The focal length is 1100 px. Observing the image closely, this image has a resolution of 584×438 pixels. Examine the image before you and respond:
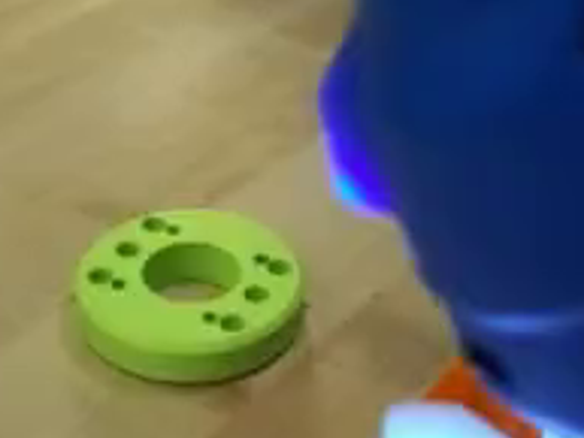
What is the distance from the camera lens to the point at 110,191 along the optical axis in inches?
20.08

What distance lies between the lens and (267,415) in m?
0.395

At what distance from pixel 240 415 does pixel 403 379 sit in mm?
65

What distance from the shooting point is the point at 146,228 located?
45.3 centimetres

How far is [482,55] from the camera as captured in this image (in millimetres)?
99

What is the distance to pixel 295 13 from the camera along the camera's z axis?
0.678m

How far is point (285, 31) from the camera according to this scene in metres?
0.658

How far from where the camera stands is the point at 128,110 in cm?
57.1

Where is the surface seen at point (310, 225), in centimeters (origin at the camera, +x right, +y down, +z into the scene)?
(0.9, 0.3, 49.5)

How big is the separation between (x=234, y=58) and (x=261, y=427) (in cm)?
28.7

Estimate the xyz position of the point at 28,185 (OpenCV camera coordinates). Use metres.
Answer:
(-0.120, -0.015, 0.509)

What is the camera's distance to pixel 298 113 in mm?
577

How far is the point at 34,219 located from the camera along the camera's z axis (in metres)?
0.489

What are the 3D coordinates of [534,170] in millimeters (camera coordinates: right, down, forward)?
(22, -4, 101)
